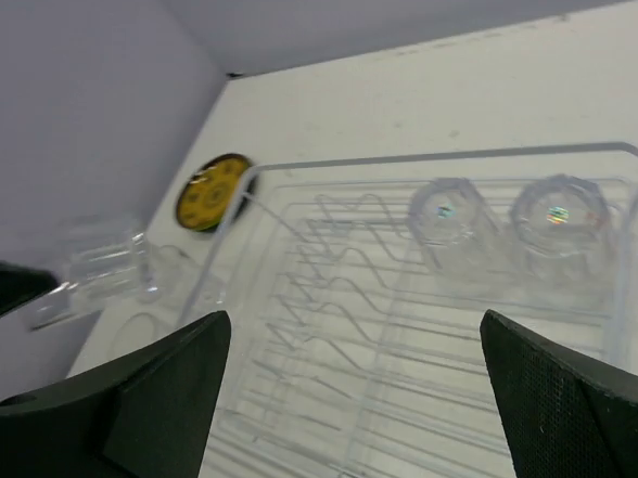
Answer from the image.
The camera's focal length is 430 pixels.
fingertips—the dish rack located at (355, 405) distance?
12.0 inches
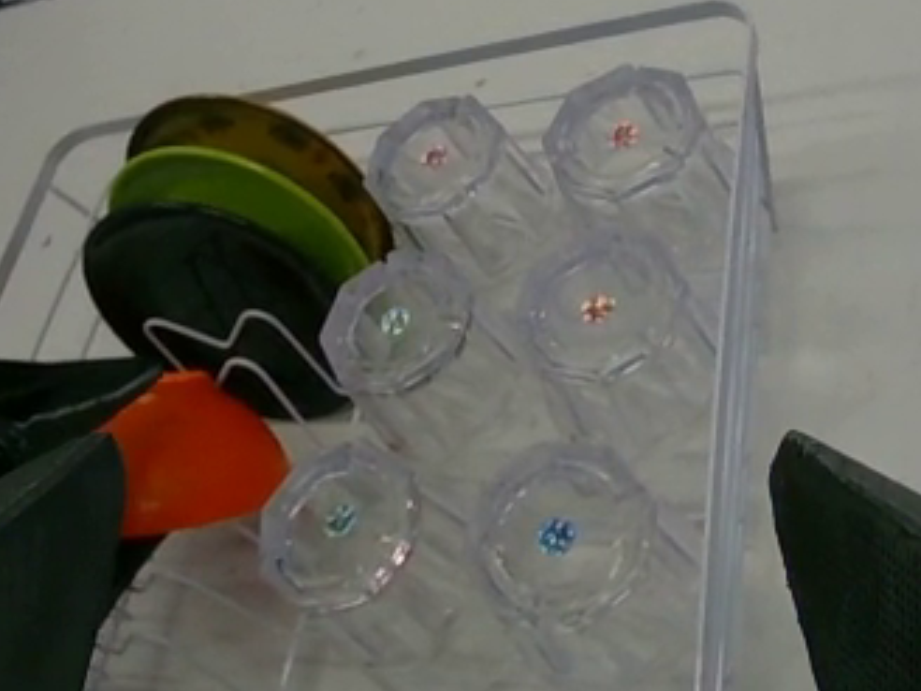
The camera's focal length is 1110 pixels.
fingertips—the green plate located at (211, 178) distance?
14.5 inches
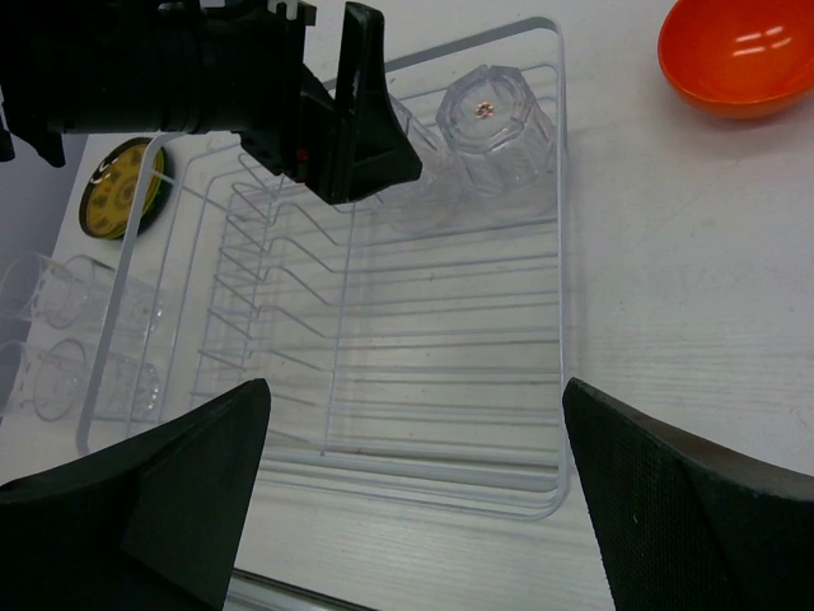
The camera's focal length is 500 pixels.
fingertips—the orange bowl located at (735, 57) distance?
14.2 inches
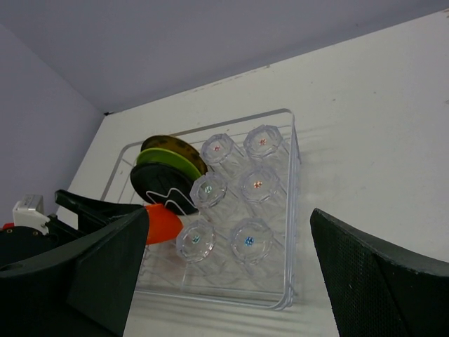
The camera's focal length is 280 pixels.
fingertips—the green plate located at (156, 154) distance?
15.1 inches
